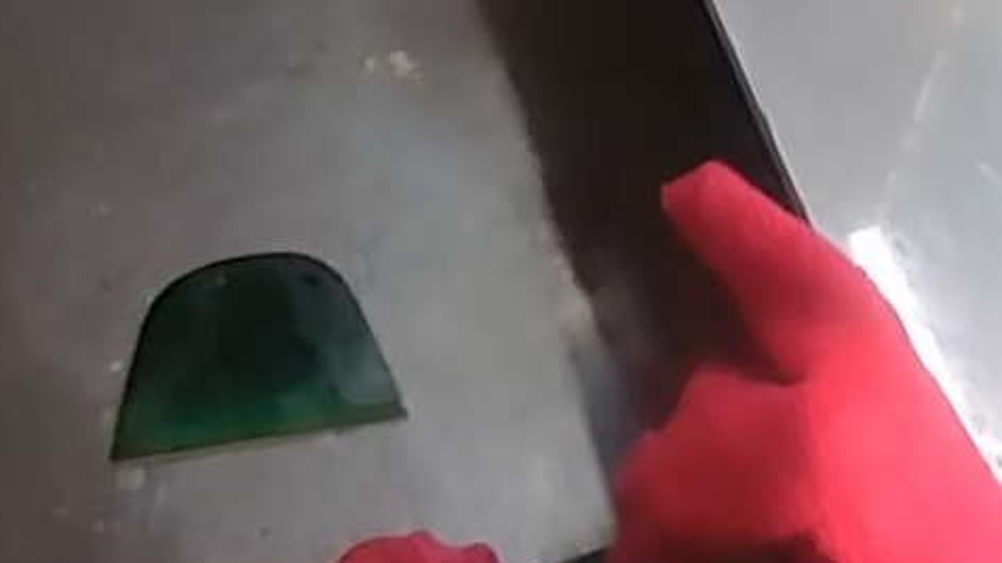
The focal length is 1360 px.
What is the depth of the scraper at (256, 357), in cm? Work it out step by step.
Endpoints: (110, 451), (404, 406)
Actual size ≈ 8.8 cm
Size in pixels = √((404 - 110)² + (451 - 406)²) = 297 px
Depth = focal length × actual size / size in pixels = 1360 × 8.8 / 297 = 40.3 cm
